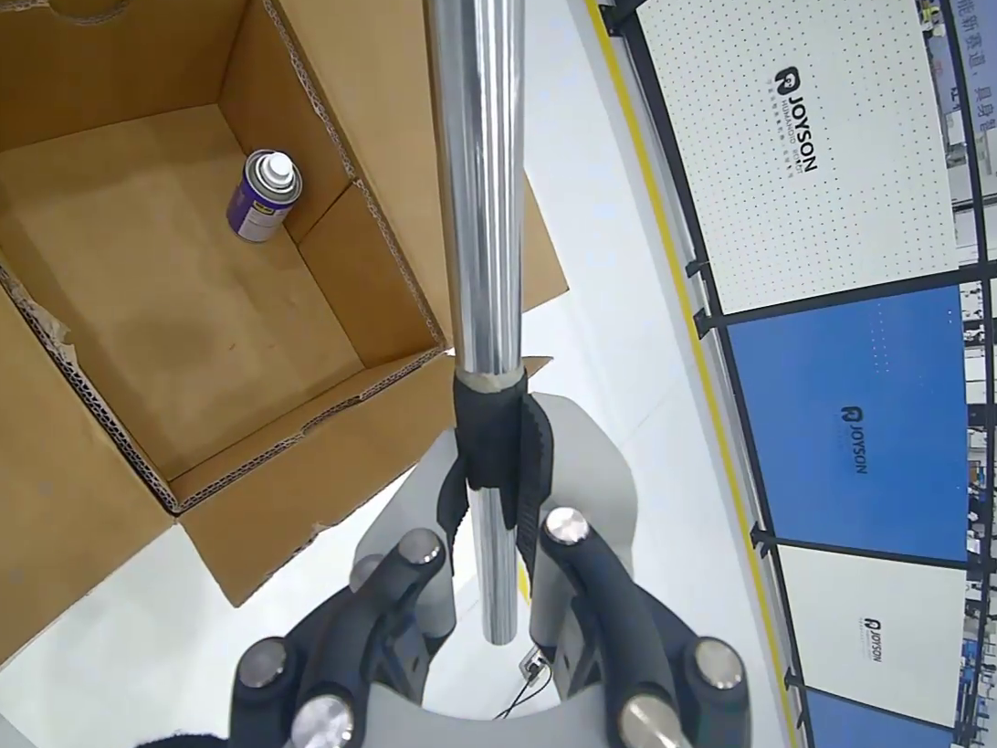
### How far is the small purple spray can from me, looking through this camera, in metres? Just the number.
0.346

### How far is the open cardboard box from me, looking through this camera, in metres? Just the number.
0.219

### How much is the width of the small purple spray can, in metres? Just the number.
0.045

